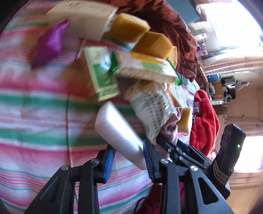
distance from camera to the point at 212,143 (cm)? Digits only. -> 33.1
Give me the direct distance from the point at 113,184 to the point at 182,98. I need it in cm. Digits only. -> 22.6
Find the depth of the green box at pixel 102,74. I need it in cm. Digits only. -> 10.7
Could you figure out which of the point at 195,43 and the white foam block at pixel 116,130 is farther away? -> point at 195,43
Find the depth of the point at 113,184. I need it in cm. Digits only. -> 13.7
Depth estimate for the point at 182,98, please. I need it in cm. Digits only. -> 21.0
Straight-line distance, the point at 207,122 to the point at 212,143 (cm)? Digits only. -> 10.1
